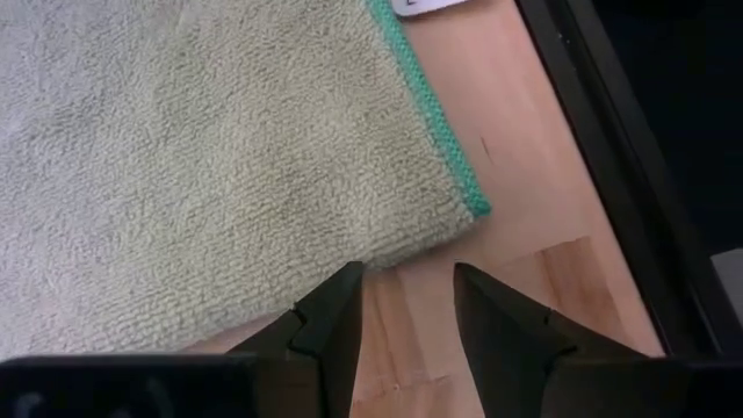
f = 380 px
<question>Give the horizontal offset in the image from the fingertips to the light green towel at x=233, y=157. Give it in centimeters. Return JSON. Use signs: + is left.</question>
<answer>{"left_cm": 6.2}</answer>
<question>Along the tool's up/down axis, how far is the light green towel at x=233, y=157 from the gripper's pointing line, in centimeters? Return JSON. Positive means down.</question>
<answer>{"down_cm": -2.7}</answer>
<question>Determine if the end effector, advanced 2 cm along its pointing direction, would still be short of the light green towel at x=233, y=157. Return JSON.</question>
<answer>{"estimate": true}</answer>
